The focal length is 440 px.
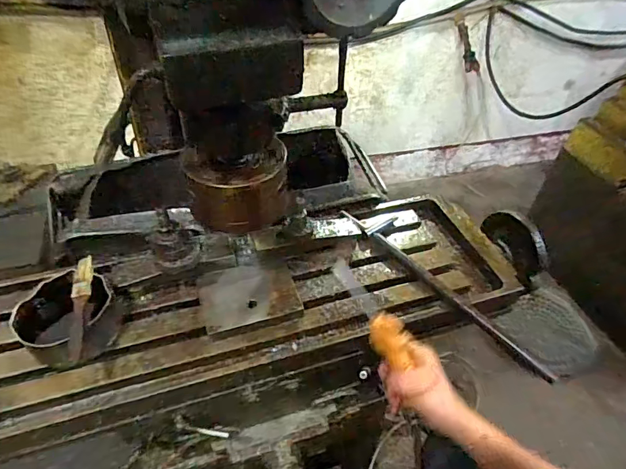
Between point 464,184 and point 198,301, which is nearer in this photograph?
point 198,301

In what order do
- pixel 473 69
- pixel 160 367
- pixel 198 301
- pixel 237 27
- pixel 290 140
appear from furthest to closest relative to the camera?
pixel 473 69
pixel 290 140
pixel 198 301
pixel 160 367
pixel 237 27

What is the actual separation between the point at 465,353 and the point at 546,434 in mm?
483

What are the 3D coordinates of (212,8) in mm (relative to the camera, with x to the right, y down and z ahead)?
(-80, -180, 348)

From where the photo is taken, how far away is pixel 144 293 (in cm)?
61.5

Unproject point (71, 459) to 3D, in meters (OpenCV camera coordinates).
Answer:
(-0.686, 0.640, 1.243)

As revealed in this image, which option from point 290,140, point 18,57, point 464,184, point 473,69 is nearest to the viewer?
point 290,140

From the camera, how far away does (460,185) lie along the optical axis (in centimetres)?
229.3

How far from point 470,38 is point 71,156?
161.8cm

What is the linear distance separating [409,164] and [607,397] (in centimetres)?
131.3

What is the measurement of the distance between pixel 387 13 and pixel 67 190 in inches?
26.75

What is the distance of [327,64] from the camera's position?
172.3 cm

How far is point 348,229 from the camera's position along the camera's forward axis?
0.68 metres

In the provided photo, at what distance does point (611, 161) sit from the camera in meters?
1.66

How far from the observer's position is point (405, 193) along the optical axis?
8.092 feet

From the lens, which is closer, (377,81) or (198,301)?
(198,301)

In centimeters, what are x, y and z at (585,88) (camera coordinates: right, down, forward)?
(142.5, -76.3, 228.8)

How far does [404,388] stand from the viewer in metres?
0.51

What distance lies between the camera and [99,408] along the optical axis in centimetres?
51.5

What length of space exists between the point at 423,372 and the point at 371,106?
1625mm

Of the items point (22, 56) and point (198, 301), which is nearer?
point (198, 301)

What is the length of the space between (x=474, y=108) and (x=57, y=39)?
170.2 centimetres

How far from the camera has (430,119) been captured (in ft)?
6.90
